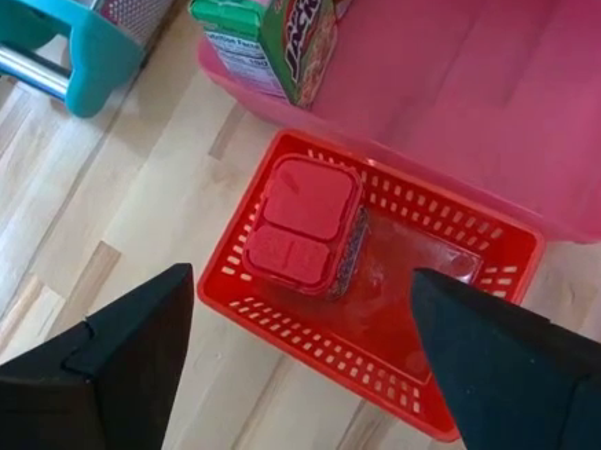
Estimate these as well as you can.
Along the approach direction, how far is the red container at (306, 215) past the fingertips?
Options: 108 mm | 66 mm | 175 mm | 283 mm
108 mm
What side-to-side motion aligns the claw with the red basket at (348, 335)?
Options: 44 mm right | 44 mm left
44 mm right
Should the jaws be shifted right to match up with the red container at (306, 215)?
Options: Yes | No
Yes
